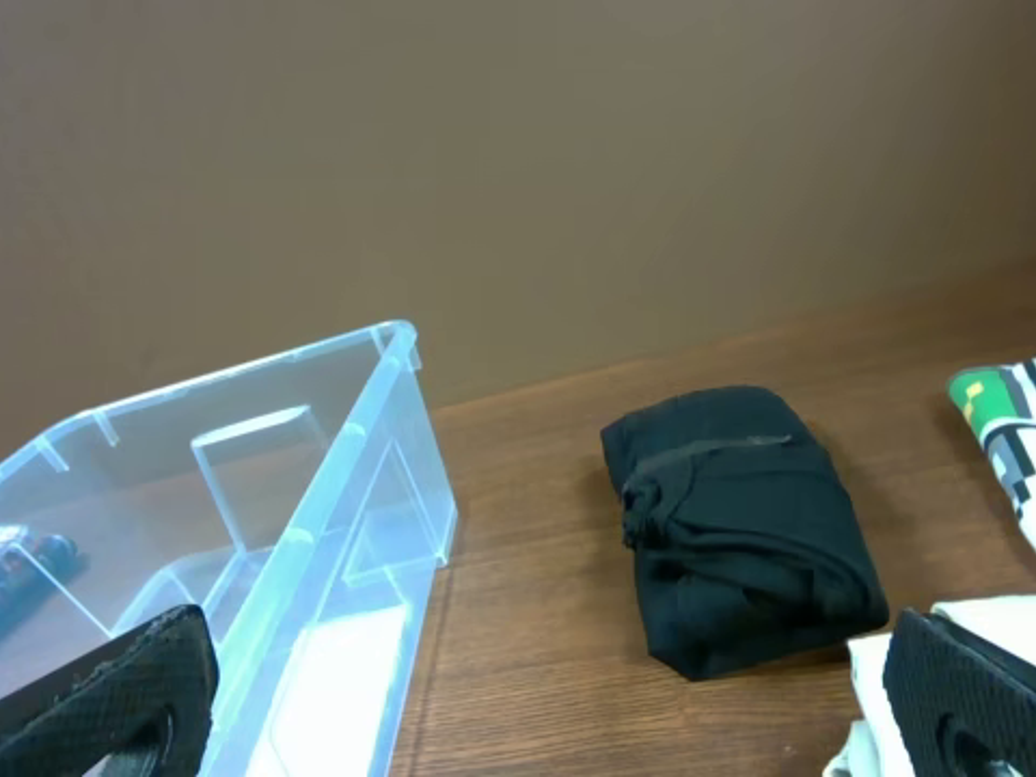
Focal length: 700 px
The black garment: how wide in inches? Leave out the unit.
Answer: 4.0
